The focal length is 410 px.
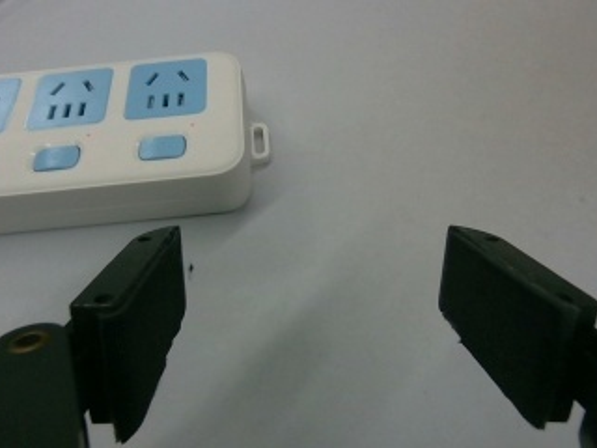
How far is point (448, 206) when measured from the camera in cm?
17.8

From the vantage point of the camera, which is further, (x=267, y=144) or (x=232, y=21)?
(x=232, y=21)

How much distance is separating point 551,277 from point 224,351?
0.11 m

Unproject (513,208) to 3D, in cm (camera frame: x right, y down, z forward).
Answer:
(9.2, -0.7, 17.7)

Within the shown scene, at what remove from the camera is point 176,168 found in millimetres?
152

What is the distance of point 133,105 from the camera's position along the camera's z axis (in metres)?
0.17

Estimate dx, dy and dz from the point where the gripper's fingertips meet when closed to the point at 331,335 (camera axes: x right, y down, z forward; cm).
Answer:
(0.7, 3.5, 3.8)

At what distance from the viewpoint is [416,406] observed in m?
0.14

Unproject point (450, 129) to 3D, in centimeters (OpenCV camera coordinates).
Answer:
(7.4, -4.6, 19.9)

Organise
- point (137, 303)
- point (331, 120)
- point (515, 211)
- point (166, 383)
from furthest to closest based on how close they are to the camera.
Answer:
point (331, 120) → point (515, 211) → point (166, 383) → point (137, 303)

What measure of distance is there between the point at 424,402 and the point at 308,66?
6.85 inches

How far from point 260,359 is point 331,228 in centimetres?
6.1

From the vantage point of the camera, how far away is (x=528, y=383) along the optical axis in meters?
0.07

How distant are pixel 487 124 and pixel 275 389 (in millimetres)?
159

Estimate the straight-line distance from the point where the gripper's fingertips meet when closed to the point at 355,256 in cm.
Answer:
5.6

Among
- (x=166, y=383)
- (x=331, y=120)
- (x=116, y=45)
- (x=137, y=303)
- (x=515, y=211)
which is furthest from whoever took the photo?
(x=116, y=45)

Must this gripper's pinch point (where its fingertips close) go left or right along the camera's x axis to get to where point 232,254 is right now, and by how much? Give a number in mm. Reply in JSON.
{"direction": "left", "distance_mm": 33}

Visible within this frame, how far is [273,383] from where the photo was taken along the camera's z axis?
14.2 centimetres

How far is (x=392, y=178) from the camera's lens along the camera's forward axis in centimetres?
18.5

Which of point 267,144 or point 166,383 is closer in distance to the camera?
point 166,383

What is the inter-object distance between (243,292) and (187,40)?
0.534 feet

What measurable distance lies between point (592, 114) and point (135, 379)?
23.4 cm

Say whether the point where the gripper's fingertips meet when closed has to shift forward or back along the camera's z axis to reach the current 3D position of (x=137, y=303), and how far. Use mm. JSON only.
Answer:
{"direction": "back", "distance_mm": 42}

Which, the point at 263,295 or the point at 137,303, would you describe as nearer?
the point at 137,303

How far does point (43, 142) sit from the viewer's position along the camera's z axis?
158mm

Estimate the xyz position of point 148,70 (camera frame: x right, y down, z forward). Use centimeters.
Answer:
(-6.8, -6.9, 17.8)

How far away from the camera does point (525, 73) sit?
219 millimetres
